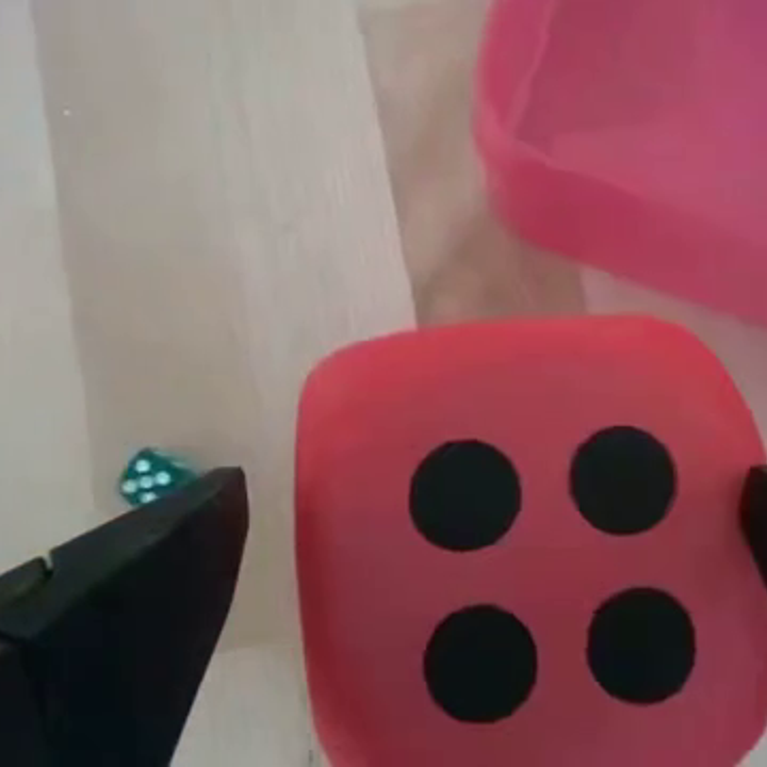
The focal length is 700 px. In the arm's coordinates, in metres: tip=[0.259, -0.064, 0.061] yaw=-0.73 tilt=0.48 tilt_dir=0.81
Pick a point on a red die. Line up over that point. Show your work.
Red die: pixel (544, 629)
Where the gripper would land: (506, 499)
Error right in the picture ≈ 0.005 m
Error up in the picture ≈ -0.019 m
Picture right, in the arm's axes = (cos(yaw), sin(yaw)) = (cos(-0.73), sin(-0.73)) = (0.745, -0.667)
Picture up, in the arm's axes = (-sin(yaw), cos(yaw)) = (0.667, 0.745)
Move = error right × picture right + error up × picture up = 0.005 × (0.745, -0.667) + (-0.019) × (0.667, 0.745) = (-0.009, -0.017) m
New position = tip + move = (0.259, -0.064) + (-0.009, -0.017) = (0.250, -0.081) m
Distance to move = √((-0.009)² + (-0.017)²) = 0.019 m
Lined up to begin with (within 0.02 m)? 0.019 < 0.02, so yes
